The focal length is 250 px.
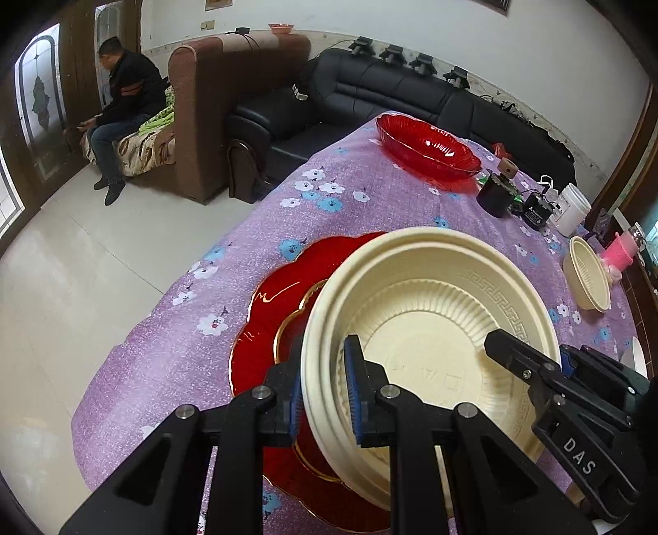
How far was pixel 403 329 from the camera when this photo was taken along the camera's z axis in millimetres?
145

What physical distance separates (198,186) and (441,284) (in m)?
1.38

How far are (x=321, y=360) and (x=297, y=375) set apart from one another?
11 millimetres

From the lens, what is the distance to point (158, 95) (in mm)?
1121

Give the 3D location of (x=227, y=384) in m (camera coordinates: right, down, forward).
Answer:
(-0.064, 0.069, 0.143)

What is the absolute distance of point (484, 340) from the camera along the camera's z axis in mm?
140

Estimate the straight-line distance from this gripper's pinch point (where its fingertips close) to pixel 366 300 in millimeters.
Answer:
31

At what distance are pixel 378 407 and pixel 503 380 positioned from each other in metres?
0.11

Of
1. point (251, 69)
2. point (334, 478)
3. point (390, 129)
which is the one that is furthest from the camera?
point (251, 69)

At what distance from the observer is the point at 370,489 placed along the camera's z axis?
63 mm

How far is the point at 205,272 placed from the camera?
18.8cm

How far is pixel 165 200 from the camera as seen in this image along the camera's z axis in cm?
128.5

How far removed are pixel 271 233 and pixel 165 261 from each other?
112.5 cm

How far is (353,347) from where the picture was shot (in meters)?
0.10

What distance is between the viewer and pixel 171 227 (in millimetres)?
1177

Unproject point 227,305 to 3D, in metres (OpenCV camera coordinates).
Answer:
(-0.073, 0.021, 0.173)

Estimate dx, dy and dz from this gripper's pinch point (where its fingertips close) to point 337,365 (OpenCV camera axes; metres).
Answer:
(0.005, 0.002, -0.029)

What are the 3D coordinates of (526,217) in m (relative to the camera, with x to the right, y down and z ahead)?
(0.379, -0.113, 0.361)

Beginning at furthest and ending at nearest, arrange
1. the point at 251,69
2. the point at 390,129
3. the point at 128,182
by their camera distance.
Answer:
1. the point at 128,182
2. the point at 251,69
3. the point at 390,129

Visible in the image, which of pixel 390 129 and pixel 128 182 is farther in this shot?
pixel 128 182

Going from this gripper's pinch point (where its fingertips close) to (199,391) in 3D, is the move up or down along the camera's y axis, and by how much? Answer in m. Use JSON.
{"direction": "down", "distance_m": 0.039}

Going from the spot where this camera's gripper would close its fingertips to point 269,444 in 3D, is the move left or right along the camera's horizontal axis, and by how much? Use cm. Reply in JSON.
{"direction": "left", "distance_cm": 1.7}

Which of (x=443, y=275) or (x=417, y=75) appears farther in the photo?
(x=417, y=75)

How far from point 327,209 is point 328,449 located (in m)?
0.22

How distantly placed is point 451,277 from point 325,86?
1525 millimetres

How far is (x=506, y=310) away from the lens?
13.0cm

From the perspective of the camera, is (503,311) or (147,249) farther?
(147,249)
